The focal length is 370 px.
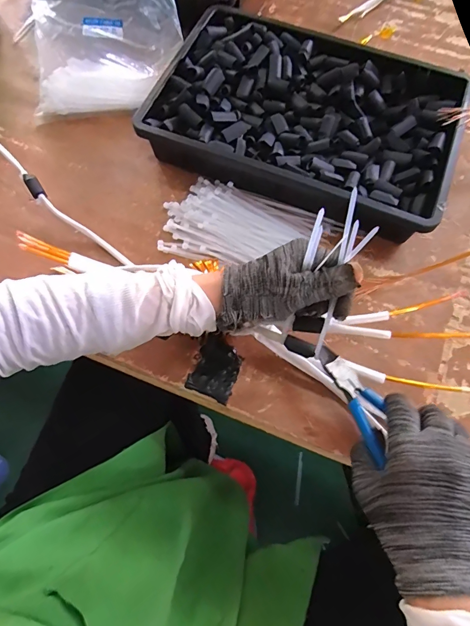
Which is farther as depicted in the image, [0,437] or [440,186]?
[0,437]

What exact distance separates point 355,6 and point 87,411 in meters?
0.766

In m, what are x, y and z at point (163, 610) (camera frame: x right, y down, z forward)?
(-0.073, 0.307, 0.381)

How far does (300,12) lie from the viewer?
599mm

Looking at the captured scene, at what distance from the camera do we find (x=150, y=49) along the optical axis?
1.678 ft

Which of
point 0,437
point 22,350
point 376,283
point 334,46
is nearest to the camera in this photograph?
point 22,350

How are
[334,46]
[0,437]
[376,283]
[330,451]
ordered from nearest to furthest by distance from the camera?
[330,451]
[376,283]
[334,46]
[0,437]

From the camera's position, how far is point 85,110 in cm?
51.6

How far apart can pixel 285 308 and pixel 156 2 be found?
0.497 m

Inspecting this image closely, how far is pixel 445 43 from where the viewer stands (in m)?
0.574

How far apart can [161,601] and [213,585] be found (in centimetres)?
8.3

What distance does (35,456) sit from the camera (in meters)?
0.506

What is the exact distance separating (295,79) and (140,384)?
0.480m

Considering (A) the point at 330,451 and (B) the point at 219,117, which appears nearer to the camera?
(A) the point at 330,451

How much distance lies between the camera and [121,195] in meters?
0.474

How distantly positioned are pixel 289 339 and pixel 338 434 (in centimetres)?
11.5

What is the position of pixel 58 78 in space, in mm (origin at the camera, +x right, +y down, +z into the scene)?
(-242, -323, 505)

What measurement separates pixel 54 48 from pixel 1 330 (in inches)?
17.28

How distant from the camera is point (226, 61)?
469 millimetres

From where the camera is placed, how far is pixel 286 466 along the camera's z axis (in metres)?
1.027

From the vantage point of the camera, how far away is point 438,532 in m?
0.235

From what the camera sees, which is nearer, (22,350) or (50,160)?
(22,350)

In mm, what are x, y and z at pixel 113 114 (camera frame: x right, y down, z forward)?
(-170, -278, 514)
